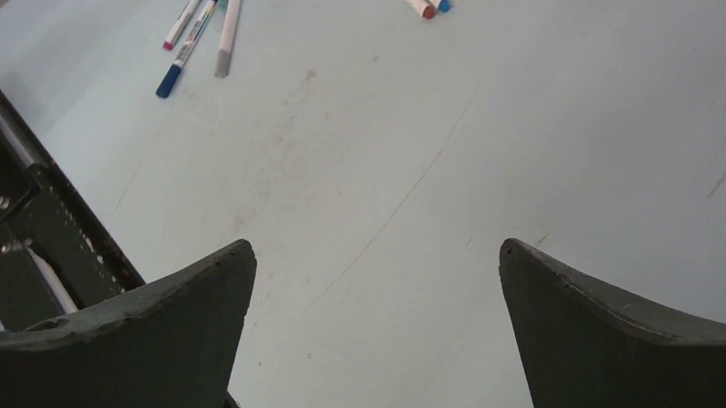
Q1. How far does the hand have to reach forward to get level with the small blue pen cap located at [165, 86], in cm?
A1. 31.9 cm

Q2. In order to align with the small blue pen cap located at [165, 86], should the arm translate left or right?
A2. left

